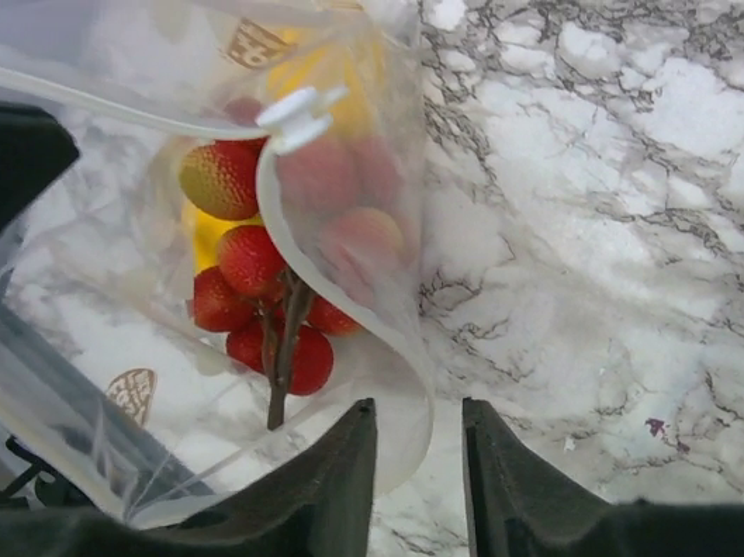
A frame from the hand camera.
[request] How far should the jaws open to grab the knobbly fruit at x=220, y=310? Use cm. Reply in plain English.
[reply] Probably around 3.1 centimeters.
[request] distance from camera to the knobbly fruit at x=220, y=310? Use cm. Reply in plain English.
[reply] It's about 27.0 centimeters away.
